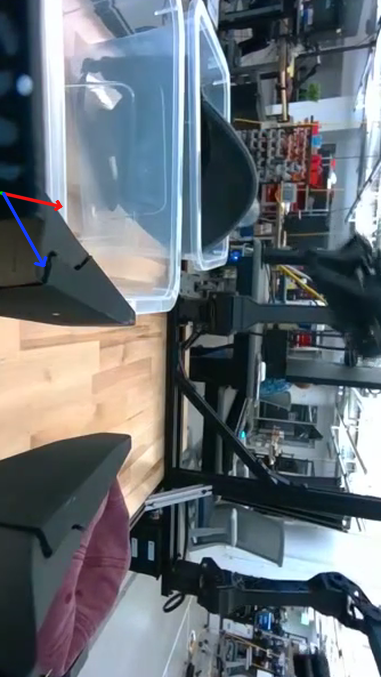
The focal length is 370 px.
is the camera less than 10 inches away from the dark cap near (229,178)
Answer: No.
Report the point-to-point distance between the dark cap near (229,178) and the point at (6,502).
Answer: About 17.2 inches.
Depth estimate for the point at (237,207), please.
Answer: About 17.5 inches.
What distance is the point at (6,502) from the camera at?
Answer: About 2.7 inches.
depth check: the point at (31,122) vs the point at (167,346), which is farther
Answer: The point at (167,346).
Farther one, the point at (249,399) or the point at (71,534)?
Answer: The point at (249,399).
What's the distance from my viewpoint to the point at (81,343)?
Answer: About 16.7 inches.
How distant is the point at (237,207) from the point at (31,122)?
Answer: About 17.2 inches.
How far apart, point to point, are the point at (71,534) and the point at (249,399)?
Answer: About 36.9 inches.
